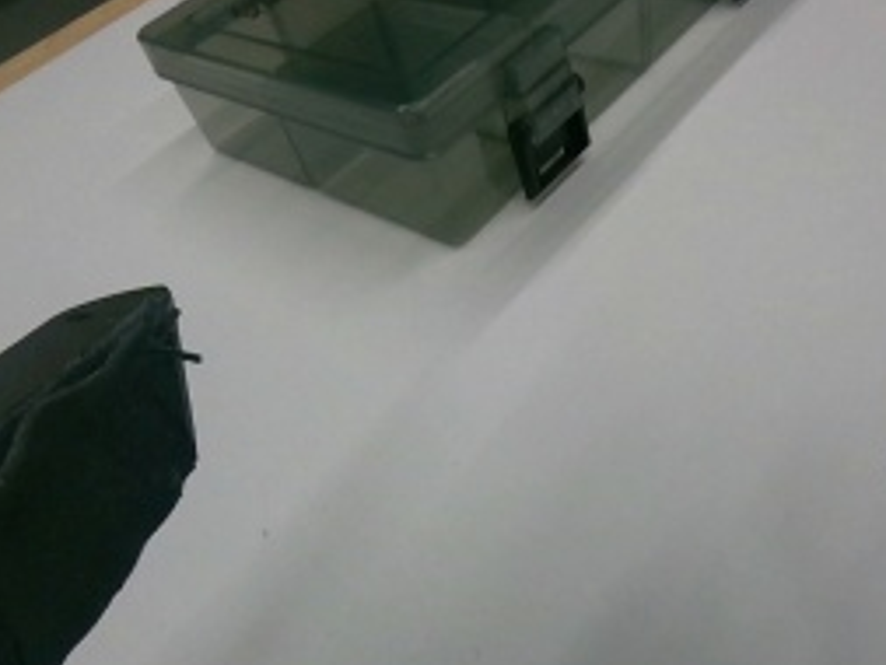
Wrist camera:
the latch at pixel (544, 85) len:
3.9 cm
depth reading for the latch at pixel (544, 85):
19.9 cm
